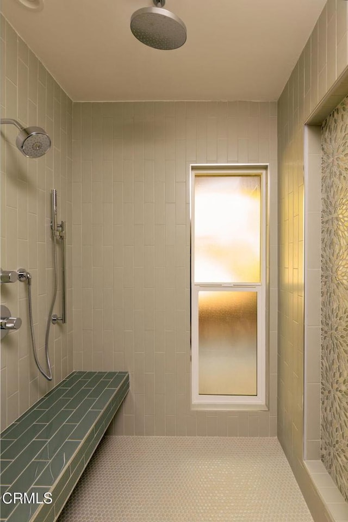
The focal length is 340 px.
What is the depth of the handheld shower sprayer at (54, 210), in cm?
210.7
